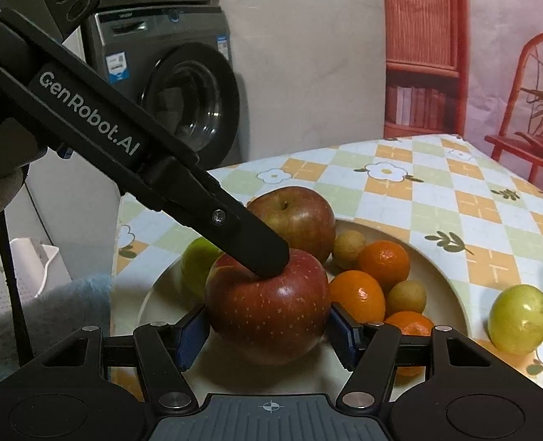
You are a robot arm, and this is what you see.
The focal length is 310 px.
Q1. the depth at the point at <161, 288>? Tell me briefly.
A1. 19.1 centimetres or so.

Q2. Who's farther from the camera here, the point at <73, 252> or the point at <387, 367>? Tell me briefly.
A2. Farther: the point at <73, 252>

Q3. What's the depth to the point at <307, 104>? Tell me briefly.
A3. It's about 112.9 centimetres away.

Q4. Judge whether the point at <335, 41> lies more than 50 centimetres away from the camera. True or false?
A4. true

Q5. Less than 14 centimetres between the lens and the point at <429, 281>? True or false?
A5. false

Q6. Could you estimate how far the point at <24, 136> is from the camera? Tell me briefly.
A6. It's 8.7 centimetres away.

